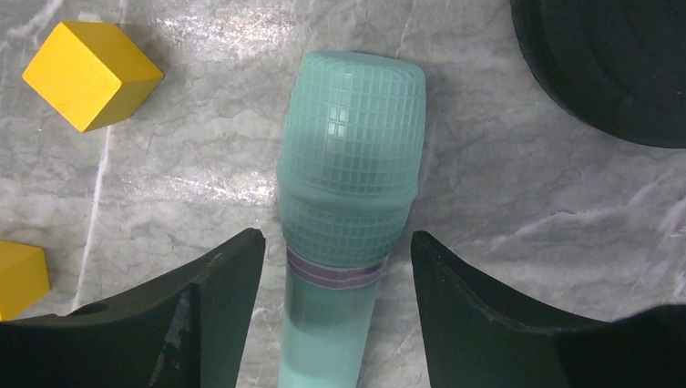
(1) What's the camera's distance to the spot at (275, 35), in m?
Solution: Approximately 0.138m.
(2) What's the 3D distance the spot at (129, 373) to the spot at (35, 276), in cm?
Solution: 16.0cm
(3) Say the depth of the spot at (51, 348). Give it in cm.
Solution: 4.8cm or so.
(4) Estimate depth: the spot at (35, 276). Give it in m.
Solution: 0.181m.
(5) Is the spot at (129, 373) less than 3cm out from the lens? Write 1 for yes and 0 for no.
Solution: 0
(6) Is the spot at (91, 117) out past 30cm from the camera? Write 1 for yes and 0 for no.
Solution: 0
